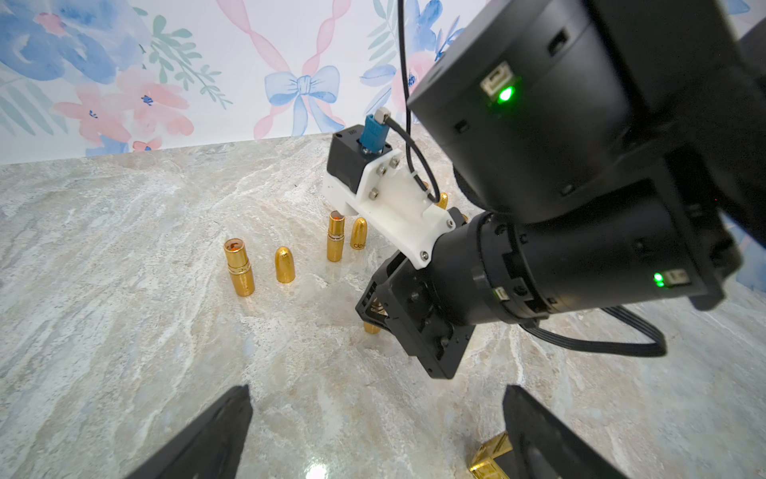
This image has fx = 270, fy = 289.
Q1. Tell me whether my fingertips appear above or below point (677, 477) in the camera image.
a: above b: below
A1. a: above

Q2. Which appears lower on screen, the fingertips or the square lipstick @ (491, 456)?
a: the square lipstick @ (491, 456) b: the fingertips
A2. a: the square lipstick @ (491, 456)

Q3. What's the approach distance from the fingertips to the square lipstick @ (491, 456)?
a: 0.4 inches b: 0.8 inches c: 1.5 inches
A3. c: 1.5 inches

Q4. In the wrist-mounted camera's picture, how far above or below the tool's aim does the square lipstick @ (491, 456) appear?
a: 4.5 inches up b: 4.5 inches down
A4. b: 4.5 inches down

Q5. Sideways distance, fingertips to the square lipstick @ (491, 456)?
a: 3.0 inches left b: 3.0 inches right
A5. b: 3.0 inches right

